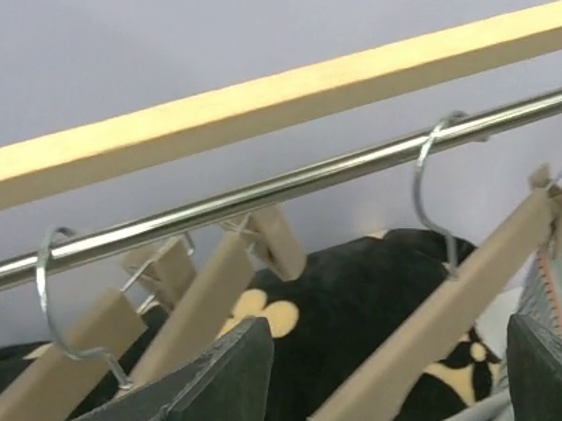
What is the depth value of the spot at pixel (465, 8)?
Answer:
The depth is 63.4cm.
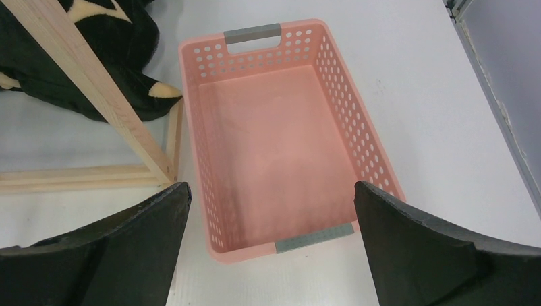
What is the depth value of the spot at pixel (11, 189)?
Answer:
The depth is 37.0cm.
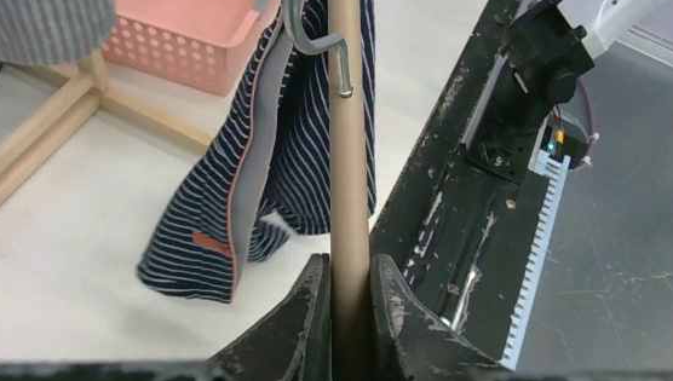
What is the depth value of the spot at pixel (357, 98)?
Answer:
The depth is 14.7cm.
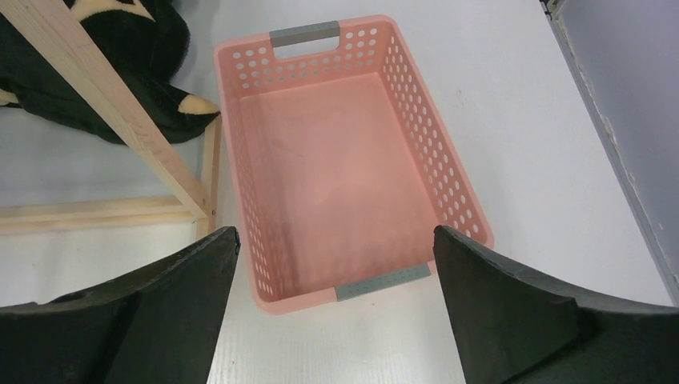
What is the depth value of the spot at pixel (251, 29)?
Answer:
The depth is 49.8cm.
